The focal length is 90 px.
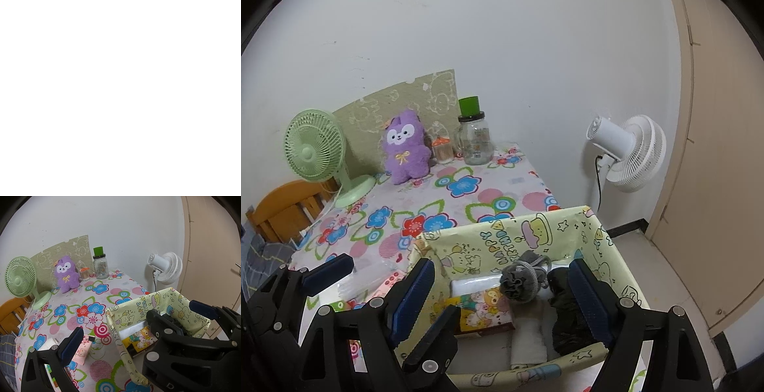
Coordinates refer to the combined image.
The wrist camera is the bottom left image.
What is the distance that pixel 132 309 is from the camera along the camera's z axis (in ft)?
0.698

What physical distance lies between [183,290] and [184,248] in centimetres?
56.7

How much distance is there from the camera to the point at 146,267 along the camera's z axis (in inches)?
31.56

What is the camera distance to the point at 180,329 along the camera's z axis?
0.204ft

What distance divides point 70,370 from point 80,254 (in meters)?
0.614

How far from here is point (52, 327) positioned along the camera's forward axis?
0.913 feet

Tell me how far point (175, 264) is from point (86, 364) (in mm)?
745

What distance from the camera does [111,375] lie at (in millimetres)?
163

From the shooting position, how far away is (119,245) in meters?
0.589

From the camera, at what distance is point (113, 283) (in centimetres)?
48.3

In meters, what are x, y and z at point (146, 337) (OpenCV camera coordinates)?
(0.059, 0.085, 0.202)

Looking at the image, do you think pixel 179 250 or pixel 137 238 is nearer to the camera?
pixel 137 238

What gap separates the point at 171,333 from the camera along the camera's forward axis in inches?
2.43

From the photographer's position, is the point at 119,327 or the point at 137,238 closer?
the point at 119,327

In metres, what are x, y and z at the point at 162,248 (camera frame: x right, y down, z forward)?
(0.399, -0.525, 0.737)

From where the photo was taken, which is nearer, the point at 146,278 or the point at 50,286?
the point at 50,286

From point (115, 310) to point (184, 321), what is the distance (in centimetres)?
19.0
